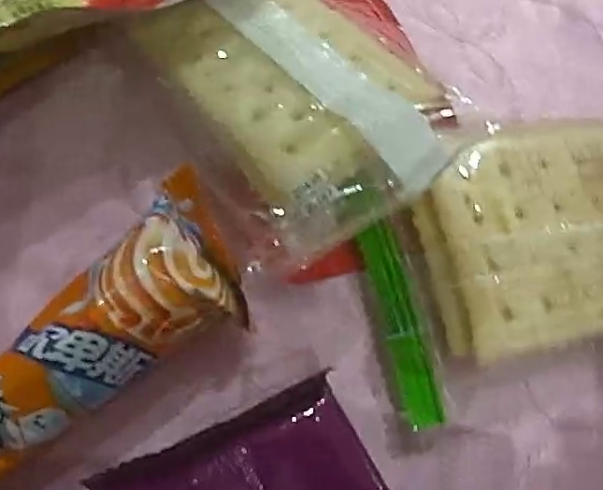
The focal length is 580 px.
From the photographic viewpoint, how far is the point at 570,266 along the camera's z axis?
0.359ft

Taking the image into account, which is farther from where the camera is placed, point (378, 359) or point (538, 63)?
point (538, 63)

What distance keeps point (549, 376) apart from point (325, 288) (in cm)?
5.0

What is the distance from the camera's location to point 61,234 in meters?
0.110

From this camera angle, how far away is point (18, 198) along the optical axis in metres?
0.112

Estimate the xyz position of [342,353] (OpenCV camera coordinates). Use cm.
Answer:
(0.8, 2.0, 10.6)

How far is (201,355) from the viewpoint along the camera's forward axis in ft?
0.338

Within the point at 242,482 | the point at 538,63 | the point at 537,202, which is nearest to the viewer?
the point at 242,482

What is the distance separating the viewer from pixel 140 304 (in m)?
0.090

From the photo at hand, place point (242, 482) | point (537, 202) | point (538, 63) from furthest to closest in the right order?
point (538, 63)
point (537, 202)
point (242, 482)

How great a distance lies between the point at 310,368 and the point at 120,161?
59 millimetres

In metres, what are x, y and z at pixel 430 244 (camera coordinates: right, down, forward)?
(0.025, -0.001, 0.111)

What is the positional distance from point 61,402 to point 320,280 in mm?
53

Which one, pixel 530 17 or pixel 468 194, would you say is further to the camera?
pixel 530 17

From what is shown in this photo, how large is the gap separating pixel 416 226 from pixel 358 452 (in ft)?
0.148

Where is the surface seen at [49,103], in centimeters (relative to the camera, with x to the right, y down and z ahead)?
(-5.7, -3.5, 12.2)

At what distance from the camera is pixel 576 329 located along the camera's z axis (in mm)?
106

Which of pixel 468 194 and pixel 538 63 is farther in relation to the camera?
pixel 538 63

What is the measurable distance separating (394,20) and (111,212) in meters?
0.087

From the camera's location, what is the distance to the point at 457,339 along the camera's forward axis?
10.5 centimetres

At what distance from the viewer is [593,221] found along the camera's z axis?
0.373 ft

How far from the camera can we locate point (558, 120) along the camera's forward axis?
0.136m
